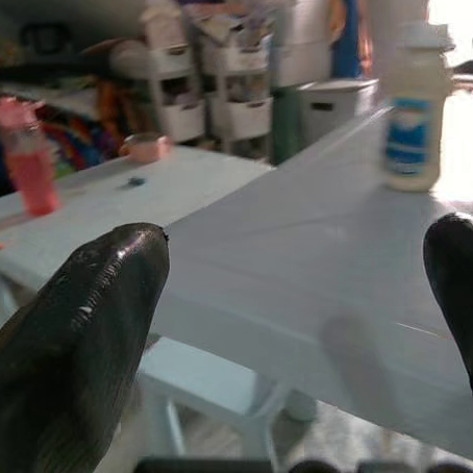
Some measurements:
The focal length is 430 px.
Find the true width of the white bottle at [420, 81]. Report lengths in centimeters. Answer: 4.3
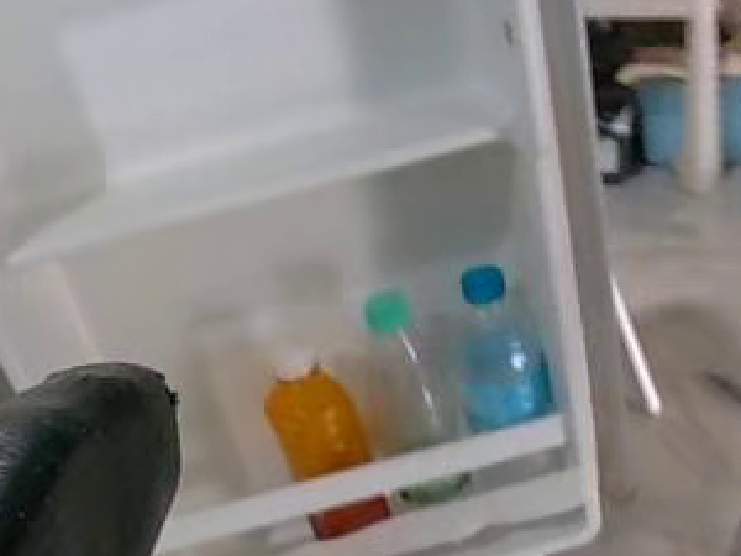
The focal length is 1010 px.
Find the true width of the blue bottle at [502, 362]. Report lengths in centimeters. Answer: 4.9
